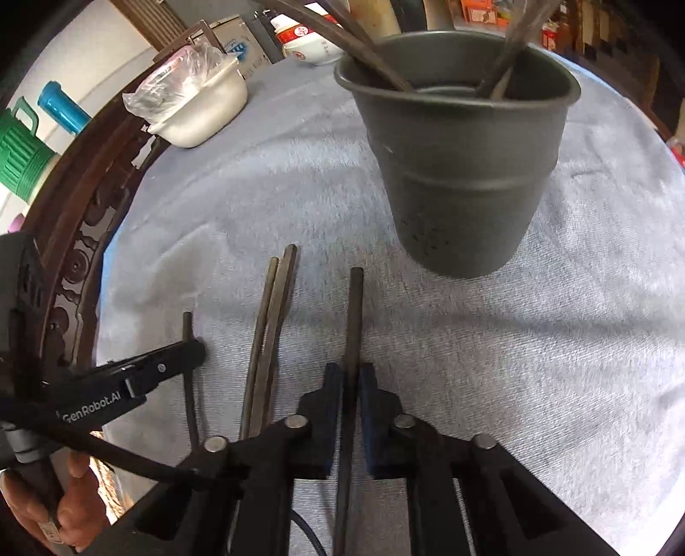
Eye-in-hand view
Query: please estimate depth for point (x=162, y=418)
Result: 16.0 centimetres
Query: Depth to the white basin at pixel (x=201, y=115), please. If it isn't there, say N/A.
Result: 25.8 centimetres
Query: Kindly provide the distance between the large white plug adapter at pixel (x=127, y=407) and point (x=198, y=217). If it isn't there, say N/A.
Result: N/A
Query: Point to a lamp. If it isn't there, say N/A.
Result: N/A
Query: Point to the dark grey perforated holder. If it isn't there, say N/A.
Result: (x=463, y=170)
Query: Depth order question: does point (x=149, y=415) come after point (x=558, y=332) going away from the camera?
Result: Yes
